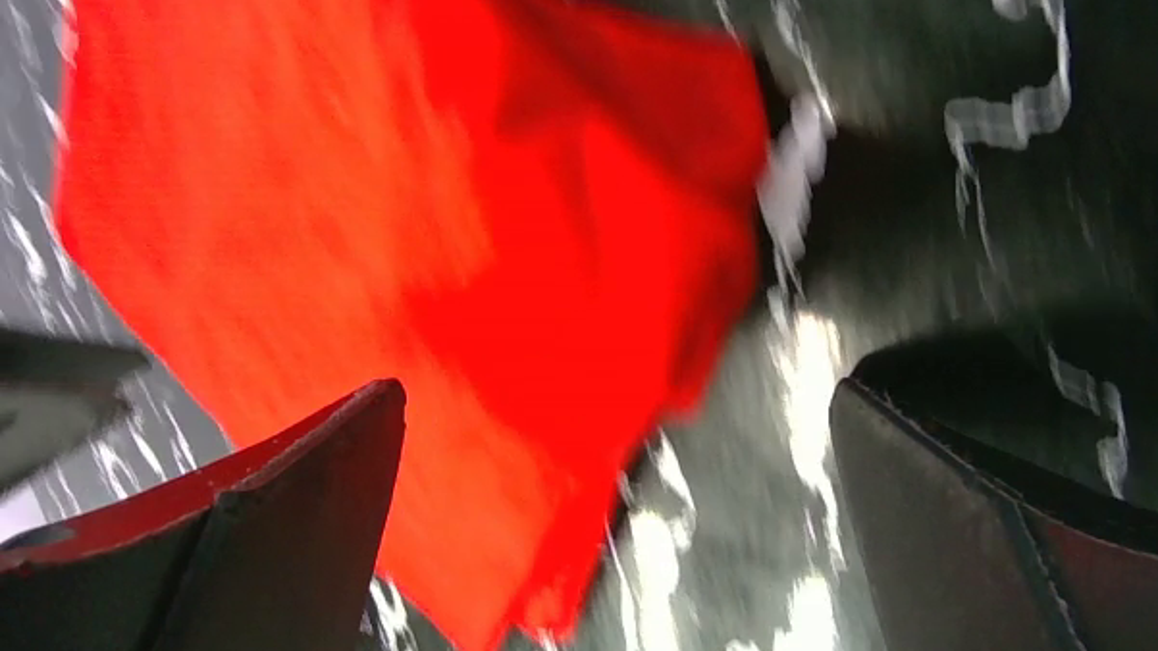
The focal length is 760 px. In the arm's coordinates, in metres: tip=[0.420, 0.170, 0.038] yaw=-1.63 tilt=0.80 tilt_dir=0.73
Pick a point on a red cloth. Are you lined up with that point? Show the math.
Red cloth: pixel (357, 158)
Spot straight below the gripper: (615, 399)
Gap right in the picture ≈ -0.074 m
Gap up in the picture ≈ 0.042 m
Picture right, in the arm's axes = (cos(yaw), sin(yaw)) = (cos(-1.63), sin(-1.63)) = (-0.059, -0.998)
Picture up, in the arm's axes = (-sin(yaw), cos(yaw)) = (0.998, -0.059)
Move = gap right · picture right + gap up · picture up = -0.074 · (-0.059, -0.998) + 0.042 · (0.998, -0.059) = (0.046, 0.071) m
New position = tip + move = (0.420, 0.170) + (0.046, 0.071) = (0.466, 0.241) m
Length of the move = √(0.046² + 0.071²) = 0.085 m
Lined up (within 0.02 m)? 0.085 ≥ 0.02, so no
